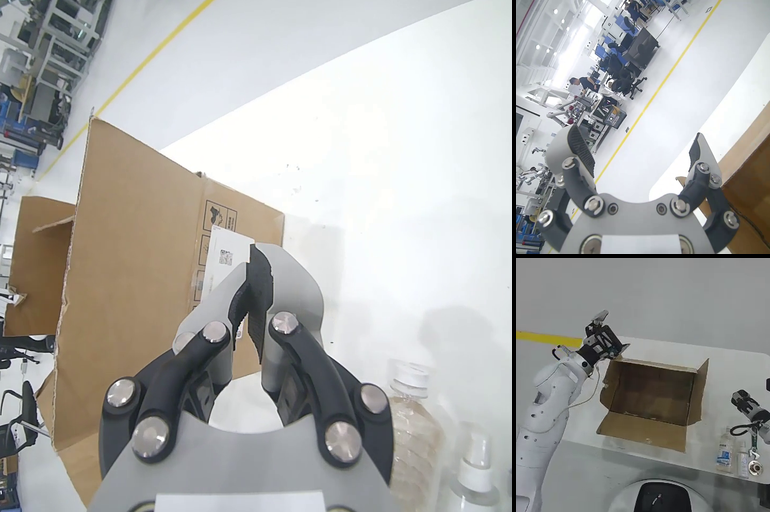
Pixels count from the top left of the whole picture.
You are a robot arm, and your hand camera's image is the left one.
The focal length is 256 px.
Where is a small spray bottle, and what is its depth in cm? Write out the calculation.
Position in the image: (474, 494)
Edge pixels: (450, 489), (498, 497)
Span in the image = √((498 − 450)² + (497 − 489)²) = 49 px
Physical span ≈ 3.8 cm
Depth = focal length × physical span / span in the image = 256 × 3.8 / 49 = 19.9 cm
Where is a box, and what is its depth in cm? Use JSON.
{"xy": [134, 248], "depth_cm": 20.2}
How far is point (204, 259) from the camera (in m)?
0.270
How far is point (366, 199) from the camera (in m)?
0.310
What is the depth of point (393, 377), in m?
0.268
